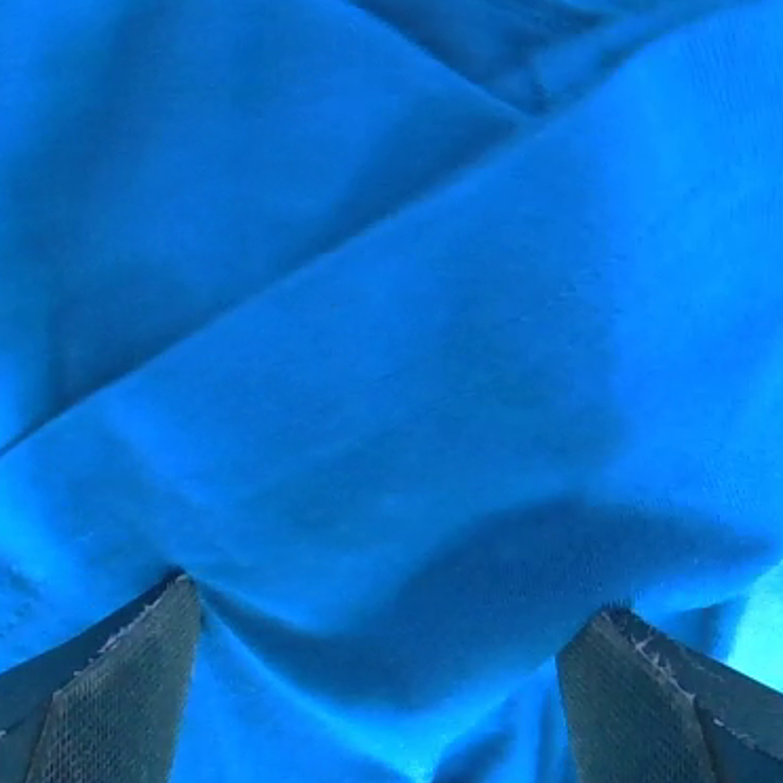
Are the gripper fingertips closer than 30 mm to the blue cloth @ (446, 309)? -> no
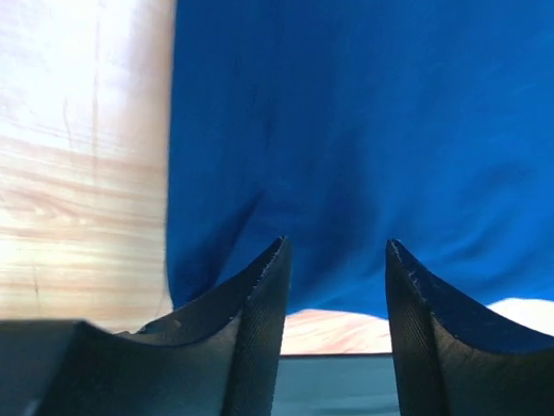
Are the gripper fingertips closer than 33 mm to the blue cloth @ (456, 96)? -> no
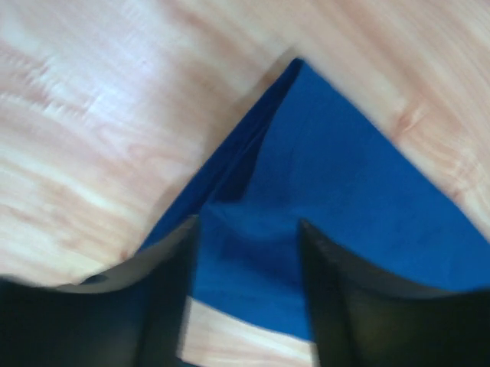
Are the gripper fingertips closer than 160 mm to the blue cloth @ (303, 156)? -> yes
